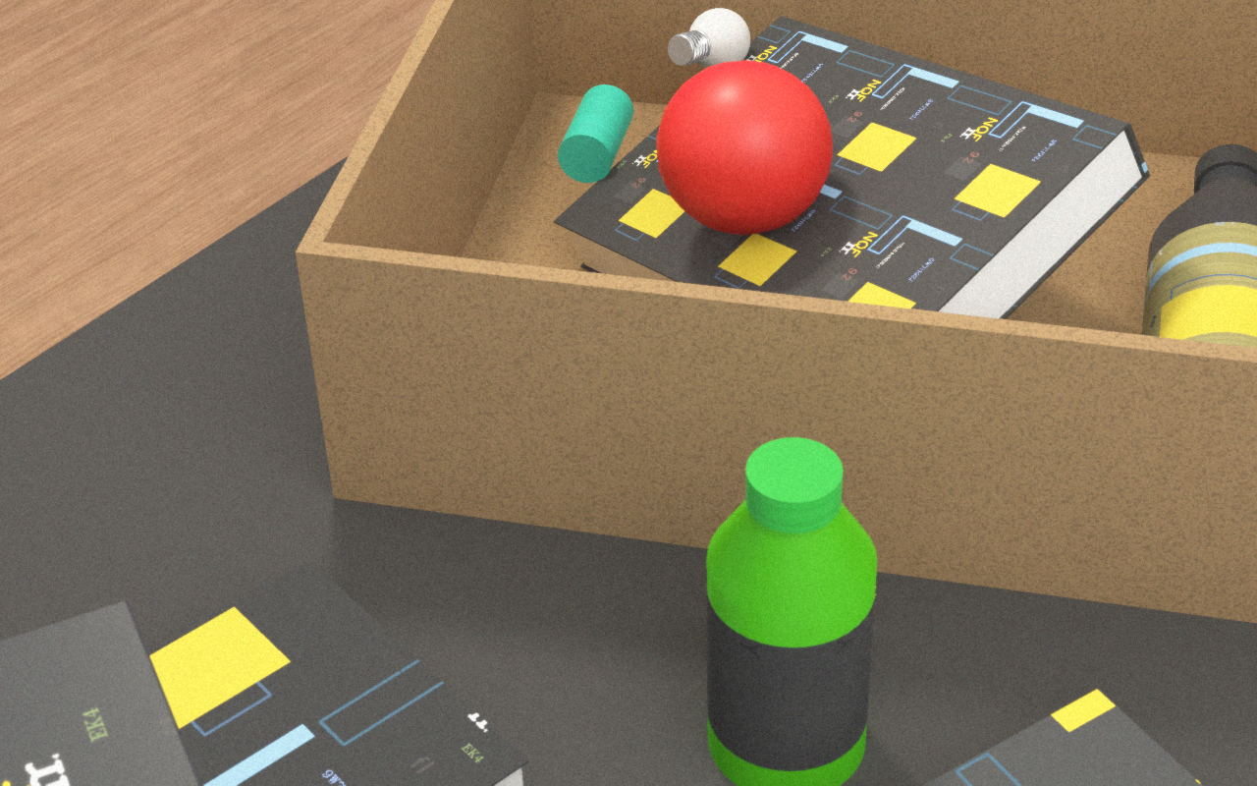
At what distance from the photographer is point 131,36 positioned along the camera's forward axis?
2.398 meters

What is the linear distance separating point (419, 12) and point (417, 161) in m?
1.564

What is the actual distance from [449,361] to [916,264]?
178 millimetres

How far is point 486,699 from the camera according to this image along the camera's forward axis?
785 millimetres

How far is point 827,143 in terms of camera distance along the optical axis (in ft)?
2.802

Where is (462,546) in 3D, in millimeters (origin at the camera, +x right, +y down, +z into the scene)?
(-64, 59, 844)

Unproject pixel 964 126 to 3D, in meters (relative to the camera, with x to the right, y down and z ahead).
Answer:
(0.133, -0.105, 0.874)

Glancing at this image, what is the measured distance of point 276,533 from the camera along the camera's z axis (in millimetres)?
852

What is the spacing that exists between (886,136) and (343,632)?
301 millimetres

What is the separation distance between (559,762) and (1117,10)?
442mm

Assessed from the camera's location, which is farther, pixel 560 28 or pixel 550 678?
pixel 560 28

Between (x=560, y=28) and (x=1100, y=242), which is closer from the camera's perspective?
(x=1100, y=242)

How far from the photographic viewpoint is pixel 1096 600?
81.3 cm

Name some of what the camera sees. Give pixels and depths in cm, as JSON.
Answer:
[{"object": "bulb", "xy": [711, 39], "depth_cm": 95.5}, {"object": "bottle", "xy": [790, 624], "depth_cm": 69.1}]

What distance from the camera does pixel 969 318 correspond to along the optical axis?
749 millimetres

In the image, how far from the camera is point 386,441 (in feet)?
2.757

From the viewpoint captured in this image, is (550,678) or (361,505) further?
(361,505)

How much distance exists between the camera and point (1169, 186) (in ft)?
3.298
